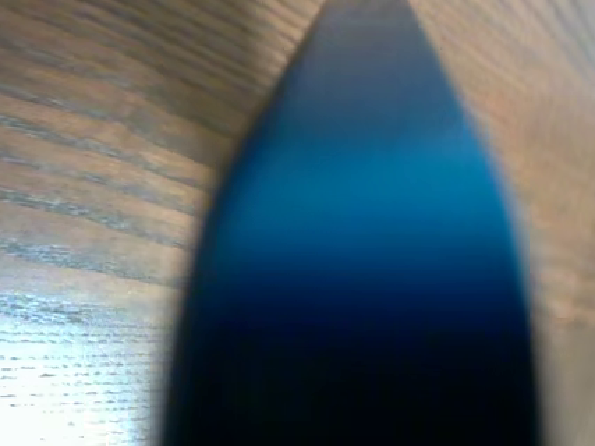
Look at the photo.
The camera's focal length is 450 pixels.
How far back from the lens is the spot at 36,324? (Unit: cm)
Approx. 15.9 centimeters
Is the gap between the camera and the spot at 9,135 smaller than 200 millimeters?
Yes
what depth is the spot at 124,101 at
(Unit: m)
Approx. 0.155 meters
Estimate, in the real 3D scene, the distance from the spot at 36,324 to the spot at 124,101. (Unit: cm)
Approx. 7.8 centimeters
